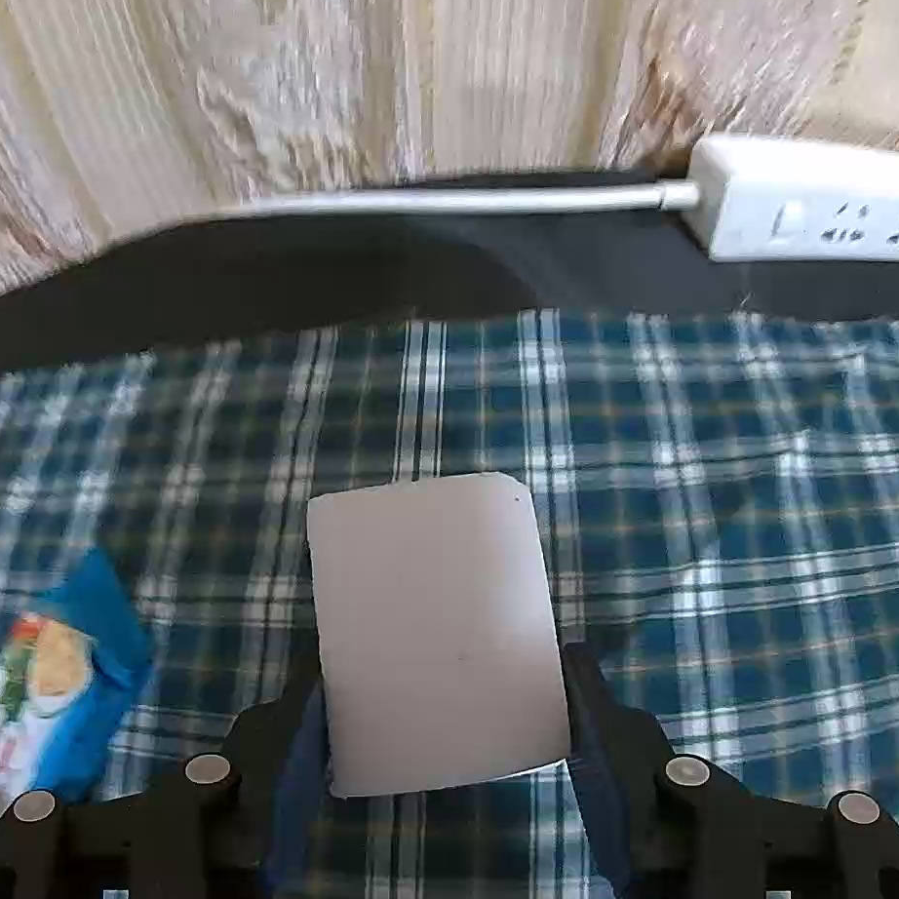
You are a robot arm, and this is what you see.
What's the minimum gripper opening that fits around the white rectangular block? 42 mm.
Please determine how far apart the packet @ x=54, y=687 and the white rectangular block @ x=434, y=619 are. 109 mm.
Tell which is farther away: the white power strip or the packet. The white power strip.
